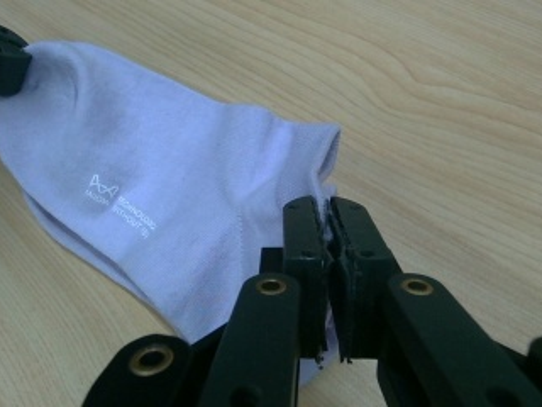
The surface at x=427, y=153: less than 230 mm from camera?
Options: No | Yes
Yes
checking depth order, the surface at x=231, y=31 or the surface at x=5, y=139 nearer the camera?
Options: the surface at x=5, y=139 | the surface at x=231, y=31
the surface at x=5, y=139
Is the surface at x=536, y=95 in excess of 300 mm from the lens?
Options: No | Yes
No
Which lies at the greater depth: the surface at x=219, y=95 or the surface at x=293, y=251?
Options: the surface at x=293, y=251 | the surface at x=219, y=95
the surface at x=219, y=95
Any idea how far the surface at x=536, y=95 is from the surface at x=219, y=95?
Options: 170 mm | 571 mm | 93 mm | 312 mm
170 mm
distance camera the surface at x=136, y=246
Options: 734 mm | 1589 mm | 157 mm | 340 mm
157 mm
